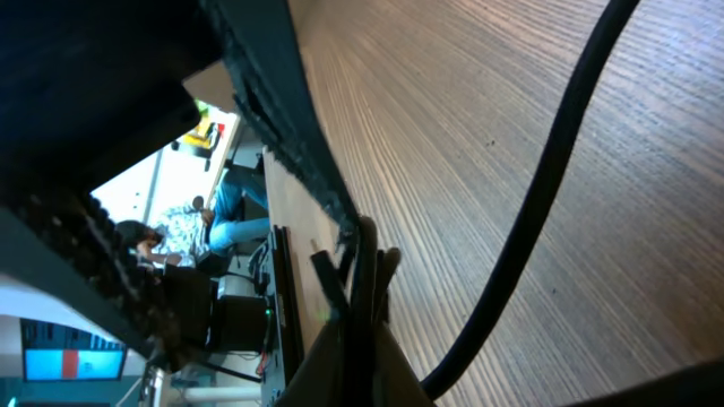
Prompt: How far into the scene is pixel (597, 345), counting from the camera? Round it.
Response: 16 cm

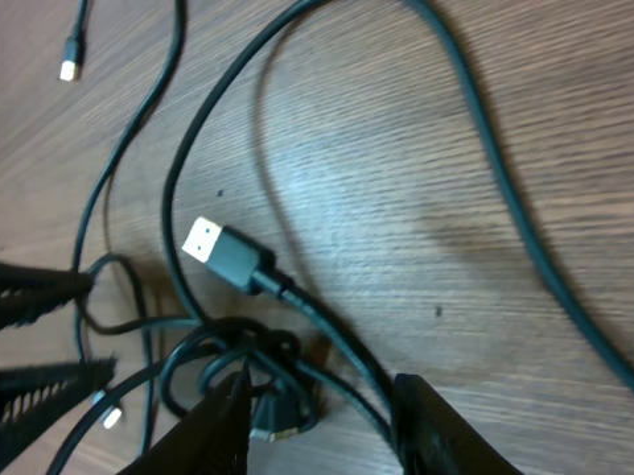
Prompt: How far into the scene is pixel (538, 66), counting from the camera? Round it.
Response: 15 cm

